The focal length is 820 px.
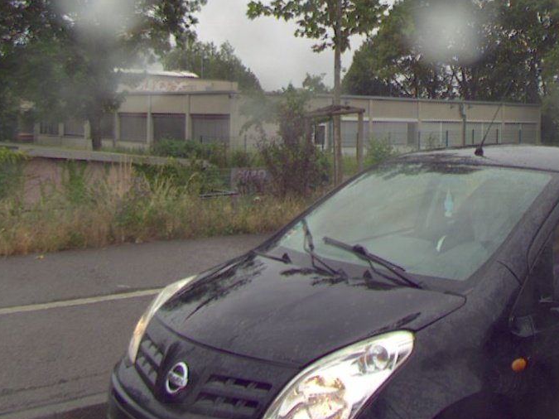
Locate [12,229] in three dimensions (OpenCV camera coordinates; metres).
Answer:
(-2.63, 0.17, 8.28)

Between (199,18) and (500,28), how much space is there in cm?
3857

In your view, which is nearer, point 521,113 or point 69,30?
point 69,30

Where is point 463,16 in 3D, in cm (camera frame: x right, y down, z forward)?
(1605, -1620, 6978)

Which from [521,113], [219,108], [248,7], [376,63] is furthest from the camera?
[376,63]

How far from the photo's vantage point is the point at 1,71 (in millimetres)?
32650

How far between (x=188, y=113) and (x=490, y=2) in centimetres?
3242

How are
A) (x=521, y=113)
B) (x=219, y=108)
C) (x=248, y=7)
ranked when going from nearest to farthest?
(x=248, y=7) → (x=219, y=108) → (x=521, y=113)

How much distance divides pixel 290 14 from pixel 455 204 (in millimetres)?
8956

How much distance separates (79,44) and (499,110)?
3819 centimetres

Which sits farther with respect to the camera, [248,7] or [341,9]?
[341,9]

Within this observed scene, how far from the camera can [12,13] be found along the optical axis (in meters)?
32.3

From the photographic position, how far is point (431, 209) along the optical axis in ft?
14.7

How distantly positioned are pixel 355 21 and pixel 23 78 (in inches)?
941

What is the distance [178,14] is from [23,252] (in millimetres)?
30004

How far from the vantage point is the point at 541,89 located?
237 feet

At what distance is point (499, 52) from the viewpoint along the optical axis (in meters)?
69.3

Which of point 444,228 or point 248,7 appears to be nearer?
point 444,228

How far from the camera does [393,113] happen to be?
179ft

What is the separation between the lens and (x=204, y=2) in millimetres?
36621

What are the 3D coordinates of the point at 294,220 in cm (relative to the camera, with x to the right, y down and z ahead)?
(7, 5, 396)

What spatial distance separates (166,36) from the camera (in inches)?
1645

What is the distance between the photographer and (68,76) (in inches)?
1319
